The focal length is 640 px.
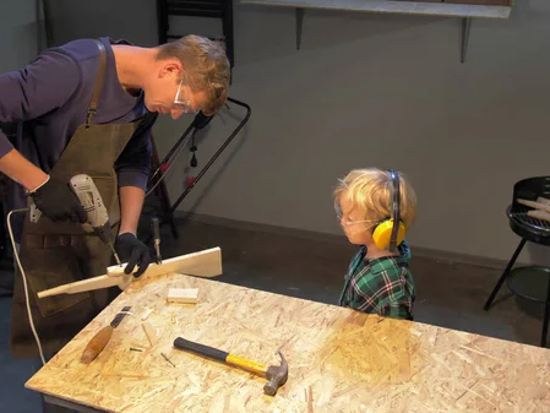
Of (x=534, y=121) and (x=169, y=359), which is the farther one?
(x=534, y=121)

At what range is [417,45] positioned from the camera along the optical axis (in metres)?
3.49

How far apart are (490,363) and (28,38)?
3.32 meters

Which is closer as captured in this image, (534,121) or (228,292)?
(228,292)

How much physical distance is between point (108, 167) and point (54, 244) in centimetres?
33

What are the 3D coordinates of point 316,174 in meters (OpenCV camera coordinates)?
(0.26, -0.20, 3.96)

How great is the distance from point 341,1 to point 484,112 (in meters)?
0.99

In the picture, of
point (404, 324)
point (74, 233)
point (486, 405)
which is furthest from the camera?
point (74, 233)

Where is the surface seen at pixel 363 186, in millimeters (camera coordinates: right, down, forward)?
(250, -56, 1836)

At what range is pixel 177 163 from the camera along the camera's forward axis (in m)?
4.19

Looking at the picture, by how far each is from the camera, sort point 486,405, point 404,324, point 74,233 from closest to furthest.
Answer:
point 486,405
point 404,324
point 74,233

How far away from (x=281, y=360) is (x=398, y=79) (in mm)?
2364

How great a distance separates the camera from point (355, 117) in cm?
374

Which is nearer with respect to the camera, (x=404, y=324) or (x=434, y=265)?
(x=404, y=324)

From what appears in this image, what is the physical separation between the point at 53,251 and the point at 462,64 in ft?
7.77

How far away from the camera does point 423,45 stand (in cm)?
348

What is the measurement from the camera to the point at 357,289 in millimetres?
1915

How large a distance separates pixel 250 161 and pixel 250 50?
0.69m

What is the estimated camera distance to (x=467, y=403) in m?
1.49

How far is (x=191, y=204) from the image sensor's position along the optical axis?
432 centimetres

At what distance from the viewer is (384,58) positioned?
11.7 feet

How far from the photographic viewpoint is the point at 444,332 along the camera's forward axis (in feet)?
5.76

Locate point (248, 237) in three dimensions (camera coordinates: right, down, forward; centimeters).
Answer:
(-17, 20, 414)
